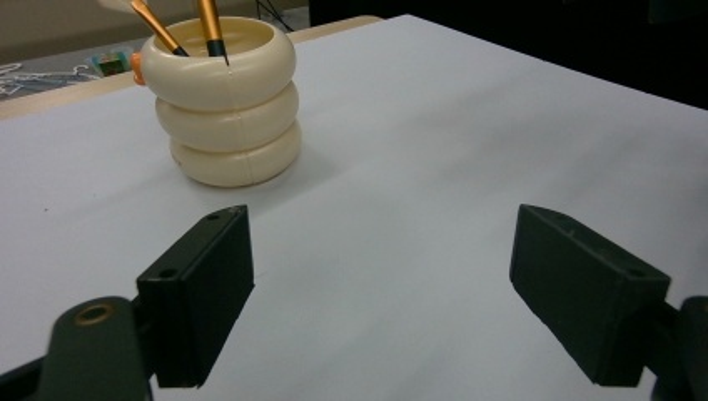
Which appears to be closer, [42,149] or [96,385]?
[96,385]

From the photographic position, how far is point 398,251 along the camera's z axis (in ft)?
0.789

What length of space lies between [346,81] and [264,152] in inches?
7.96

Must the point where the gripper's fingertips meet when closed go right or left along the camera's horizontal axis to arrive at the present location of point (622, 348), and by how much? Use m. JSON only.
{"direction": "right", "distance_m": 0.041}

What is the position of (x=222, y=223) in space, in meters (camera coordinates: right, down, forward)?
(-0.032, 0.005, 0.089)

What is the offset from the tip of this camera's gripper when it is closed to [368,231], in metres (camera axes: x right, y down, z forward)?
(0.000, 0.014, 0.139)

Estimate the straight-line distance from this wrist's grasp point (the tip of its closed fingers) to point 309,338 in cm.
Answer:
10.9

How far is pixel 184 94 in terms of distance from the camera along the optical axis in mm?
220

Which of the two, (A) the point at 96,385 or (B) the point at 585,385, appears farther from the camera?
(B) the point at 585,385

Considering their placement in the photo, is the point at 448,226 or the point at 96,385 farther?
the point at 448,226

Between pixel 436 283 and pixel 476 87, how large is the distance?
287mm

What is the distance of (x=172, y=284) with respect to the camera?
6.6 centimetres

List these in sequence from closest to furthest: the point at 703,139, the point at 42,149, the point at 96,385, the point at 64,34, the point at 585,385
the point at 96,385, the point at 585,385, the point at 42,149, the point at 703,139, the point at 64,34

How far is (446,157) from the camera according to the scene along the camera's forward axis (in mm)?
320

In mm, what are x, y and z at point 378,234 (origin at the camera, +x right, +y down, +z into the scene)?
(17, 23, 251)

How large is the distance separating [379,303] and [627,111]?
37.2 cm

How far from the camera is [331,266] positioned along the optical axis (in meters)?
0.229

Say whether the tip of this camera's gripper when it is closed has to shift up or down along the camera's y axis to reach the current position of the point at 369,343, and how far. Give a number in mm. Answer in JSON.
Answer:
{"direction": "down", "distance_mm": 69}

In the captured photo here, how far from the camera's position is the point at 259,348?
189 mm

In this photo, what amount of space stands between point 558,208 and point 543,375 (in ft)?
0.459

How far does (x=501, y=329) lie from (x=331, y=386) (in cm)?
9.9

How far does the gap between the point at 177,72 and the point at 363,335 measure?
187 mm

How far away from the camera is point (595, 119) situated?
0.378m

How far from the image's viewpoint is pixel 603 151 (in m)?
0.337

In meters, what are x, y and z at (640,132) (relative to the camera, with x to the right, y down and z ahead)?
(0.287, -0.068, 0.361)

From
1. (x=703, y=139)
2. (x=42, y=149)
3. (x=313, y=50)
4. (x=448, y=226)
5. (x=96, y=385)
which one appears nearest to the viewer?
(x=96, y=385)

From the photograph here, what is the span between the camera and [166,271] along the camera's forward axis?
0.069 m
